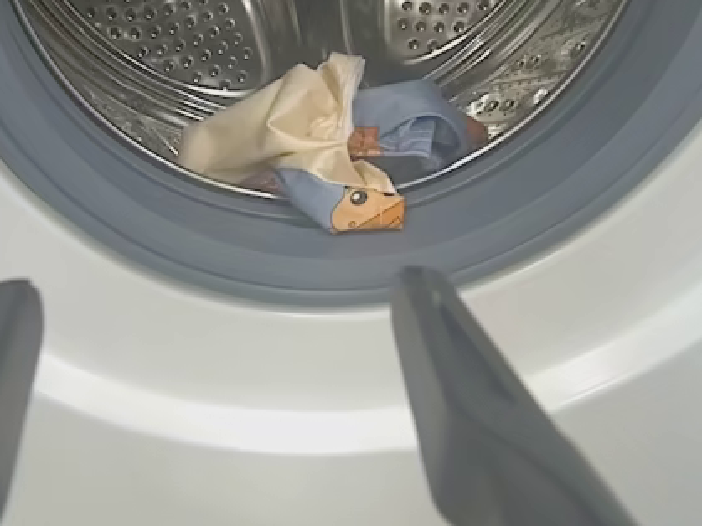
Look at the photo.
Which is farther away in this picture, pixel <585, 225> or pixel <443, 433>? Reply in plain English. When pixel <585, 225> and pixel <443, 433> are compared by camera distance, the farther is pixel <585, 225>.
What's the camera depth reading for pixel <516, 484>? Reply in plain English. The z-distance from the camera to pixel <516, 484> is 3.0 inches.
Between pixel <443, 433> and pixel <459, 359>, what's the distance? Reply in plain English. The straight-line distance between pixel <443, 433> and pixel <459, 359> is 0.3 inches.
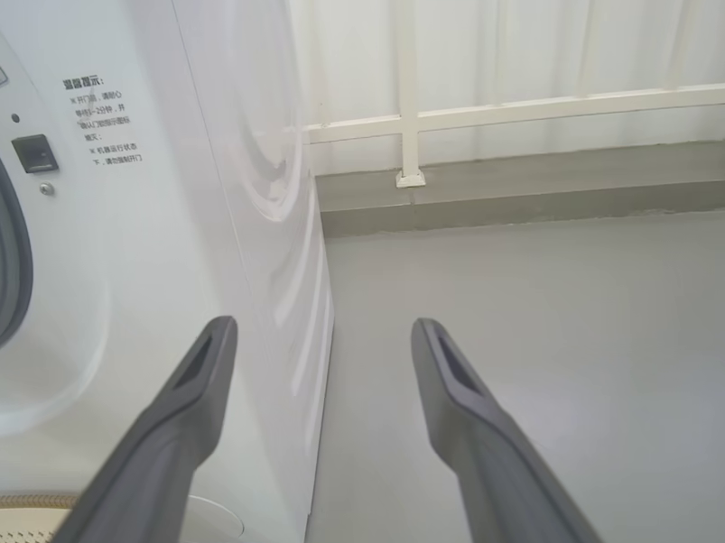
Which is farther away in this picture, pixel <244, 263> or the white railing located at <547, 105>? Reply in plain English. When pixel <244, 263> and the white railing located at <547, 105> are compared by camera distance, the farther is the white railing located at <547, 105>.
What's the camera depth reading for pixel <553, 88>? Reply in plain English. The z-distance from the camera to pixel <553, 88> is 45.6 inches.
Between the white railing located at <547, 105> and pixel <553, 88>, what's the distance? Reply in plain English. The straight-line distance between the white railing located at <547, 105> and pixel <553, 88> is 1.9 inches.
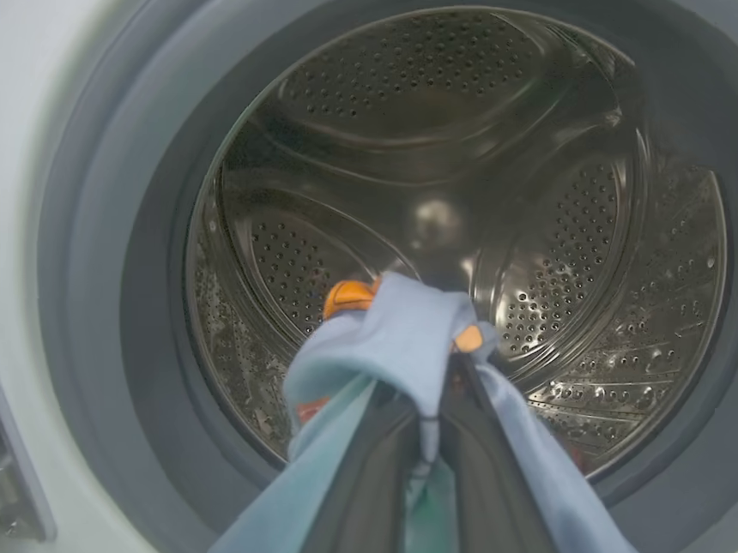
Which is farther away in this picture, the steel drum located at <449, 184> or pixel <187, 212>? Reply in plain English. When the steel drum located at <449, 184> and pixel <187, 212> are compared by camera distance, the farther is the steel drum located at <449, 184>.
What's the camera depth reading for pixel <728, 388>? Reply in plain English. The z-distance from the camera to pixel <728, 388> is 7.9 inches.
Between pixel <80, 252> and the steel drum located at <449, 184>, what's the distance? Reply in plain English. The straight-line distance between pixel <80, 252> and the steel drum located at <449, 184> is 15.7 inches.
